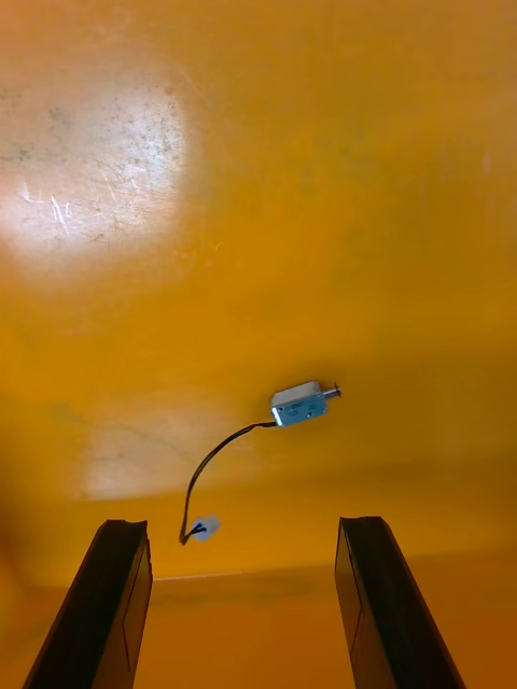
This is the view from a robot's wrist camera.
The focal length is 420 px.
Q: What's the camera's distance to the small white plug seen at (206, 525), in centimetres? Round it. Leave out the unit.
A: 20
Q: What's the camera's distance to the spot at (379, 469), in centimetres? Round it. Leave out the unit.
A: 18
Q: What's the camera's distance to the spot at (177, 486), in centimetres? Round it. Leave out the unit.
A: 19
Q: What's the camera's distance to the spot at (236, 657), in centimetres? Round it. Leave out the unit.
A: 17
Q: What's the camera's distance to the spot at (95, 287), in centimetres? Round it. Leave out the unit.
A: 16
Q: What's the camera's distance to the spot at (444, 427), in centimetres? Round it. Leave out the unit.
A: 18
